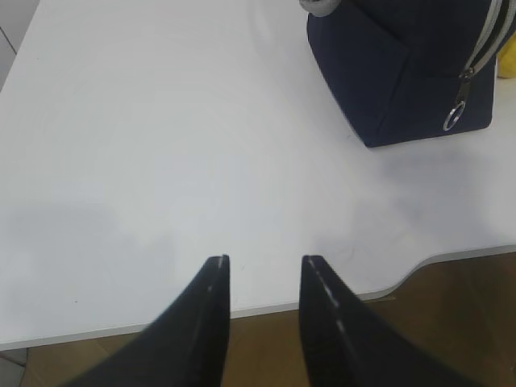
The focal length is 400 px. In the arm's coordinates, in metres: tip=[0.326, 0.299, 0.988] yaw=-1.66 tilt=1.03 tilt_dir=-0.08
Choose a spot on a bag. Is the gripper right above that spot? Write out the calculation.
Bag: pixel (403, 72)
Going straight down, the gripper lands: below the picture
Error right in the picture ≈ 0.117 m
Error up in the picture ≈ 0.237 m
Picture right, in the arm's axes = (cos(yaw), sin(yaw)) = (cos(-1.66), sin(-1.66)) = (-0.089, -0.996)
Picture up, in the arm's axes = (-sin(yaw), cos(yaw)) = (0.996, -0.089)
Move = error right * picture right + error up * picture up = 0.117 * (-0.089, -0.996) + 0.237 * (0.996, -0.089) = (0.226, -0.138) m
New position = tip + move = (0.326, 0.299) + (0.226, -0.138) = (0.552, 0.161) m
Distance to move = sqrt(0.226^2 + (-0.138)^2) = 0.265 m
Lined up (within 0.02 m)? 0.265 >= 0.02, so no
